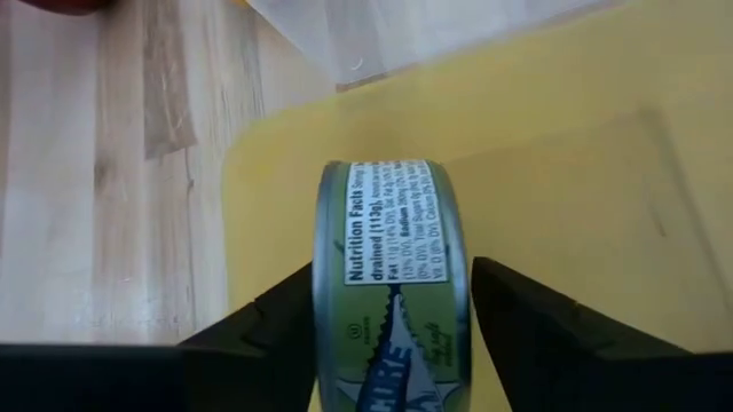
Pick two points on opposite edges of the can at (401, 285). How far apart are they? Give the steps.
Physical span ≈ 3.3 cm
Edges: (313, 286), (467, 285)
Apparent span = √((467 − 313)² + (286 − 285)²) = 154 px
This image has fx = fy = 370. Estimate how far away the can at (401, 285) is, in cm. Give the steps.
Distance from the camera = focal length × physical span / apparent span = 370 × 3.3 / 154 = 7.9 cm
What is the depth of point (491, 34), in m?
0.172
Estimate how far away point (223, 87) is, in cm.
22.0
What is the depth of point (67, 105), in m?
0.266
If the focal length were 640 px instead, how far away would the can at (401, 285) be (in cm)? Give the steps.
Distance from the camera = focal length × physical span / apparent span = 640 × 3.3 / 154 = 13.7 cm
